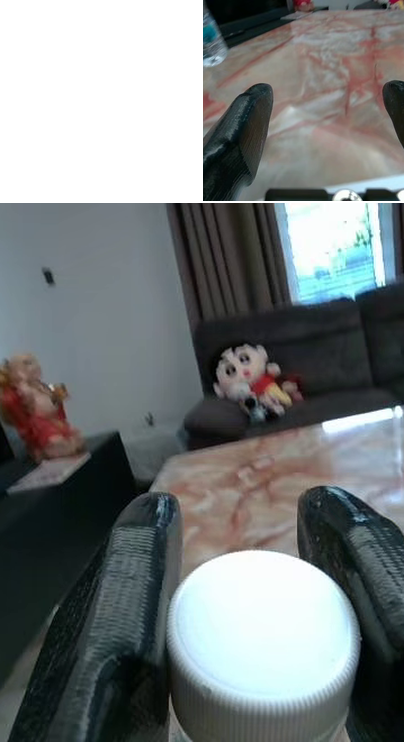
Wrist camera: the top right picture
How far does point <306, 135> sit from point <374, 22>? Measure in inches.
Just about 18.9 in.
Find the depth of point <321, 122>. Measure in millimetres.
199 mm or so.
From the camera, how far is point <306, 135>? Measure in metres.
Approximately 0.186 m.
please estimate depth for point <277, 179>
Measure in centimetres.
It's about 14.9 cm away.
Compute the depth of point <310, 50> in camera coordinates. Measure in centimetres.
Roughly 38.6 cm.
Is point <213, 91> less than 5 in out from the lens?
no
